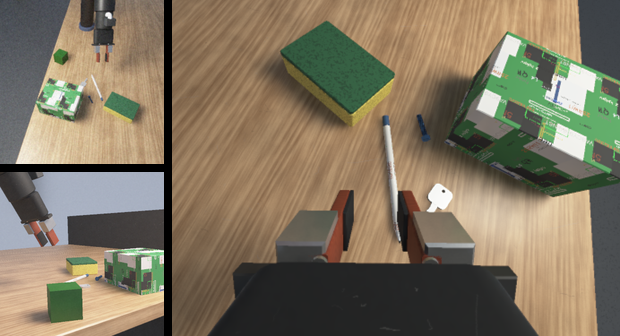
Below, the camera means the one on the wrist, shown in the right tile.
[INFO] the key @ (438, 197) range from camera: 25cm
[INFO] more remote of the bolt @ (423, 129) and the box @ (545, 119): The bolt
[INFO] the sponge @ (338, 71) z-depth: 24cm
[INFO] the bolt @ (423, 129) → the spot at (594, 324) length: 25cm
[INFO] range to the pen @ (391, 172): 24cm
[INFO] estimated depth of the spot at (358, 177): 24cm
